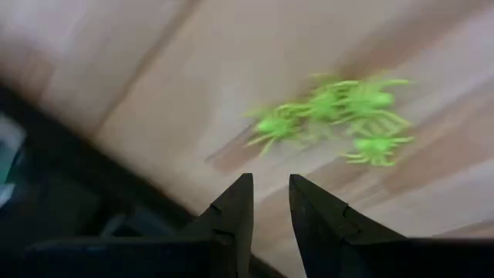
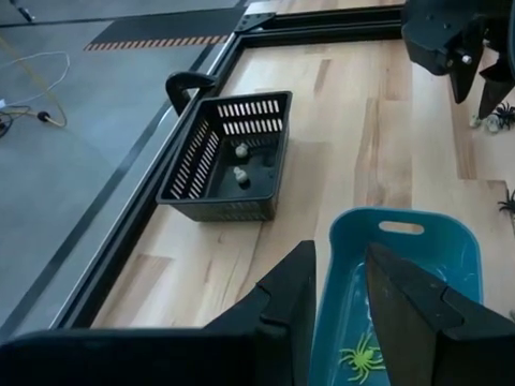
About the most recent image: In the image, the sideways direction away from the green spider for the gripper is left.
